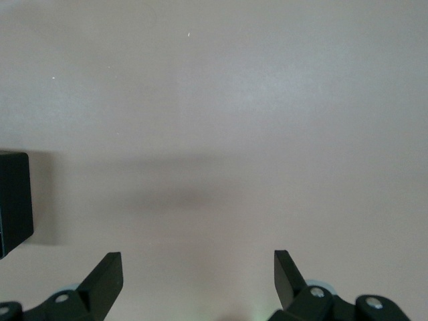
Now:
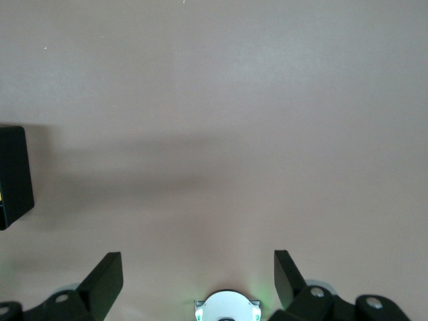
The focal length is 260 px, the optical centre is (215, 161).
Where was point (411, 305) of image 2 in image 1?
out of view
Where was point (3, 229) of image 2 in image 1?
[1, 257]
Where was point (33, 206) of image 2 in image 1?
[32, 233]
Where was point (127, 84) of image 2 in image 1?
[132, 112]
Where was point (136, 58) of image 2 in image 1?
[141, 87]
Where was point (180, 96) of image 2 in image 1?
[184, 124]
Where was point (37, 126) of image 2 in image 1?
[41, 152]
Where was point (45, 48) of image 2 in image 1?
[53, 77]
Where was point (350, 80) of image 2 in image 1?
[352, 109]
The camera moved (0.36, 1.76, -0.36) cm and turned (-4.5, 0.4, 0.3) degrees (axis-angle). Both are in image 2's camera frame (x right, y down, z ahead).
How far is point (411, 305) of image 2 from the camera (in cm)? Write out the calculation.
Same point in image 1: out of view, so can't triangulate
Depth ≈ 72.1 cm
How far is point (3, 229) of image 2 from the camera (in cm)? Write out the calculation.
Same point in image 1: (1, 257)
Lens distortion: small
Without the rotation = (1, 257) rotated by (4.5, -0.4, -0.3) degrees = (4, 236)
Disparity in y = 236 − 229 = 7 px, too small to triangulate
Depth ≈ 59.5 cm
